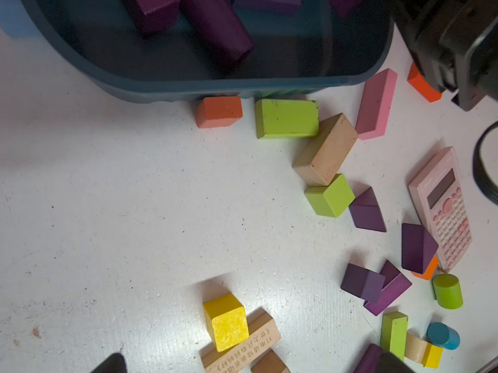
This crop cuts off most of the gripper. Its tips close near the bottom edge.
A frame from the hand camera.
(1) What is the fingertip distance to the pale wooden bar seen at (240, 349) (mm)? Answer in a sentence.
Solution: The straight-line distance between the gripper tips and the pale wooden bar seen at (240, 349) is 150 mm.
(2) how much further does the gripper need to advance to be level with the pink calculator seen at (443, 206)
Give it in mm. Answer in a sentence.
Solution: The remaining forward travel before the fingers are even with the pink calculator seen at (443, 206) is 243 mm.
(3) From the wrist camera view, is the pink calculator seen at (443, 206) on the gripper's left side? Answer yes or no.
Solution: No.
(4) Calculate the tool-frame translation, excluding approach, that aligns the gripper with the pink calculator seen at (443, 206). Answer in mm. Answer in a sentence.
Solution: In the gripper's own frame, pointing the fingers straight at the pink calculator seen at (443, 206) calls for a shift of 251 mm to the right and 43 mm down.
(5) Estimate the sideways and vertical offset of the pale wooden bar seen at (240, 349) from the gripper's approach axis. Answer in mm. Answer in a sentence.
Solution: The sideways and vertical offset from the gripper's axis to the pale wooden bar seen at (240, 349) is 8 mm to the left and 113 mm down.
